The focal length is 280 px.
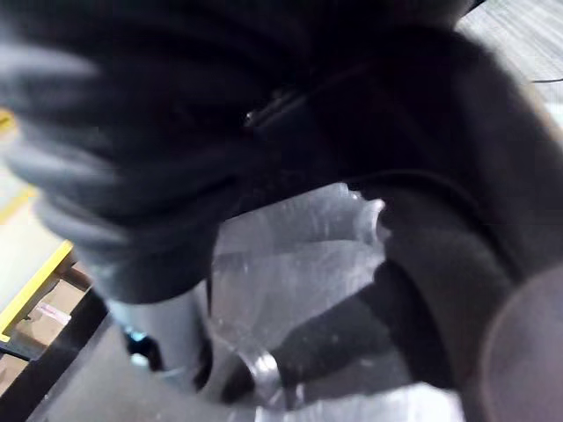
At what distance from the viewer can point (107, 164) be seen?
0.075 meters

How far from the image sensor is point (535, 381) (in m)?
0.088

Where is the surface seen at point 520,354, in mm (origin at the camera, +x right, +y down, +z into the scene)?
(87, 45, 94)

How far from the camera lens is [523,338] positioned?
0.314 ft

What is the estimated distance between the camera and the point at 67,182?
78 millimetres

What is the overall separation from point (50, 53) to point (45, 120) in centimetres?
1.8

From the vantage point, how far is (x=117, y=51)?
75 millimetres

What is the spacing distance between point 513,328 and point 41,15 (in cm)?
17.2

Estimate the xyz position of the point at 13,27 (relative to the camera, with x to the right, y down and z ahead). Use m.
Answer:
(-0.064, -0.050, 0.069)

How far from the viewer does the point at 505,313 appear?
0.339ft

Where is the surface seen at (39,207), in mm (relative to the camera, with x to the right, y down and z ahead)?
(-78, -6, 96)

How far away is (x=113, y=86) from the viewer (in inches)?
2.91

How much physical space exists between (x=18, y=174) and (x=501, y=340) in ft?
0.580

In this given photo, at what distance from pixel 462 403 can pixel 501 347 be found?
0.025m

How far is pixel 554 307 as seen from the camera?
9.4cm

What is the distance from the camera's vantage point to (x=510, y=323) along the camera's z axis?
100 millimetres

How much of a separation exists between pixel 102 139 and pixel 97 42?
2.5cm
